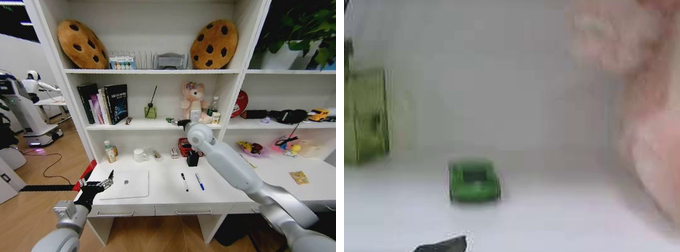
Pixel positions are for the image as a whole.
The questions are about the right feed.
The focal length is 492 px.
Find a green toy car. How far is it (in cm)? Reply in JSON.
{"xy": [473, 179], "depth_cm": 38.0}
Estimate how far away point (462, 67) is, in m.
0.52
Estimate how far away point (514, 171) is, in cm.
45.6
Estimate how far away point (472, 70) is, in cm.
51.8
